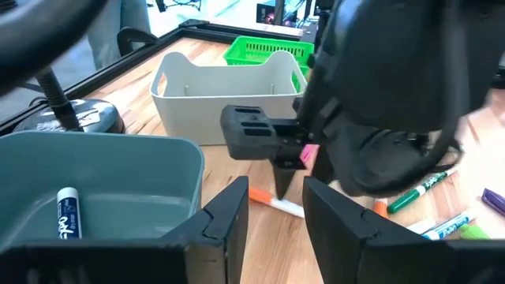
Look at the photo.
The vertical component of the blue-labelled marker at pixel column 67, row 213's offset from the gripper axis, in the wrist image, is 8.9 cm down.
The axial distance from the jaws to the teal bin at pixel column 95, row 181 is 14.6 cm.
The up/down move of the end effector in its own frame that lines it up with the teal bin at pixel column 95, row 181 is 7.6 cm down.
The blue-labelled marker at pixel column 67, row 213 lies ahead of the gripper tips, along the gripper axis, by 10.7 cm.
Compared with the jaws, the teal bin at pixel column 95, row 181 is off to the left.
